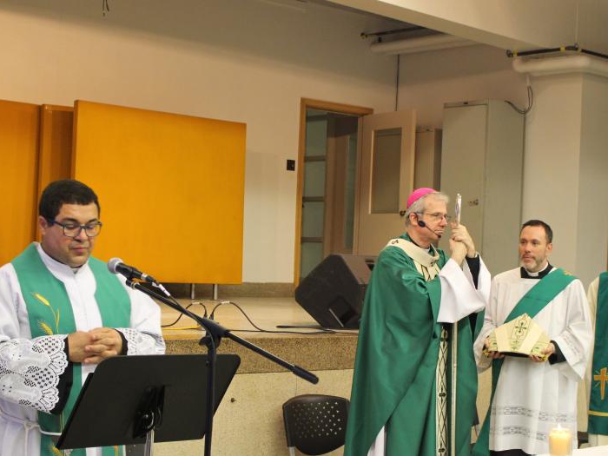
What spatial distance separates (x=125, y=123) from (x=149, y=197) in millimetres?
682

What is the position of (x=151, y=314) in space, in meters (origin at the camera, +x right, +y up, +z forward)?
(-0.47, -0.27, 3.00)

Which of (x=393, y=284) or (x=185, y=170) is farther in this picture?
(x=185, y=170)

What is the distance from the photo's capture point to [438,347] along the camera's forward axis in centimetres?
439

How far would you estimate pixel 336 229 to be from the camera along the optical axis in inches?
447

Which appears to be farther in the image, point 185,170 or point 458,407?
point 185,170

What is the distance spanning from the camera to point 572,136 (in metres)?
9.17

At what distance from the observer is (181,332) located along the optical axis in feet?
17.8

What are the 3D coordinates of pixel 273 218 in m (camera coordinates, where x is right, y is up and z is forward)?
(-0.32, 0.10, 10.10)

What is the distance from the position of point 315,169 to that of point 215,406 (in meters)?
8.74

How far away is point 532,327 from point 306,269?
21.9ft

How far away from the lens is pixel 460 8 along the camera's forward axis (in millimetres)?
8209

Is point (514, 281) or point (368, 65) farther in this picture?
point (368, 65)

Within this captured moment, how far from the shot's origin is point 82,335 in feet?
8.90

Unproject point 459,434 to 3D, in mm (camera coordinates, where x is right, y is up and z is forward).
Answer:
(709, -945, 4444)

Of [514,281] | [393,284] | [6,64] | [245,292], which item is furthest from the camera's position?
[245,292]

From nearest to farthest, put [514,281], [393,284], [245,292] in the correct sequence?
[393,284]
[514,281]
[245,292]

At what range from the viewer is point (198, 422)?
276 centimetres

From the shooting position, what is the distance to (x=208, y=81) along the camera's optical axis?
31.5ft

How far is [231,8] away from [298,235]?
247 cm

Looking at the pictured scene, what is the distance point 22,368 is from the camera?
2608mm

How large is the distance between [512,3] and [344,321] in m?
3.91

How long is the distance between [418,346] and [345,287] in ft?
6.26
